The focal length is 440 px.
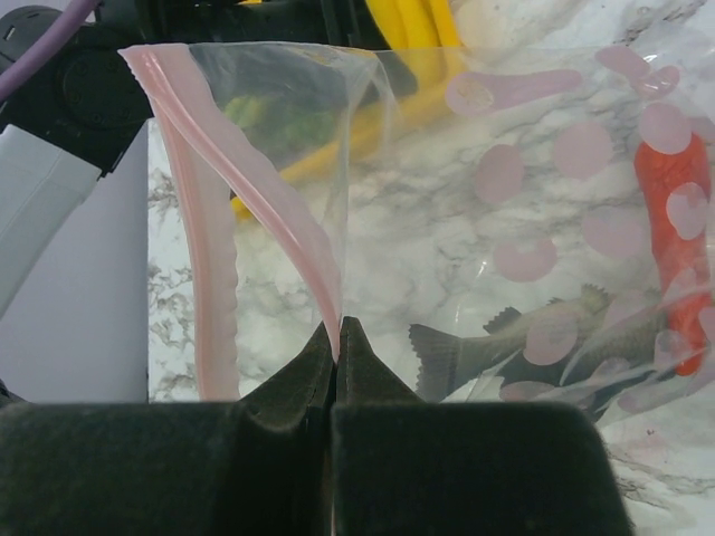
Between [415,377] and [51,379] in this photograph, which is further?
[51,379]

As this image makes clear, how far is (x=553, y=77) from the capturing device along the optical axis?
358 mm

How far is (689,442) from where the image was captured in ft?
0.974

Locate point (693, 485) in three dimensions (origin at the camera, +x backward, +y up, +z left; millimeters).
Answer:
(-296, -147, -227)

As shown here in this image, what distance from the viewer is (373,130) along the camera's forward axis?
0.400m

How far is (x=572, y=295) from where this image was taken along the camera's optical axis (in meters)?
0.343

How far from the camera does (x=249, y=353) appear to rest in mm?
567

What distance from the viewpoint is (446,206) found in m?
0.410

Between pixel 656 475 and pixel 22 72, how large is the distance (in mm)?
445

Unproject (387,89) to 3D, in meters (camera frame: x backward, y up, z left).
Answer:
(-0.373, 0.154, -0.023)

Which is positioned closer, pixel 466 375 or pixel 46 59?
pixel 46 59

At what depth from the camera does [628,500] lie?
318mm

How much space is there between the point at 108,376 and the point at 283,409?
0.770m

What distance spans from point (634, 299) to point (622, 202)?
7.6 cm

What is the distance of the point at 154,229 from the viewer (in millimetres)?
704

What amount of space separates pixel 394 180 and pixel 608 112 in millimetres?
187

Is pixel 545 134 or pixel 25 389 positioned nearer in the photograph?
pixel 545 134

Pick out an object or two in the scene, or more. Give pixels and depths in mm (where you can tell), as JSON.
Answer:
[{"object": "orange carrot", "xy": [661, 179], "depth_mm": 319}, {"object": "bag", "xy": [447, 223], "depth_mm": 409}, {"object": "grey fish", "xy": [525, 346], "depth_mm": 343}, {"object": "pink zipper strip", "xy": [251, 194]}]
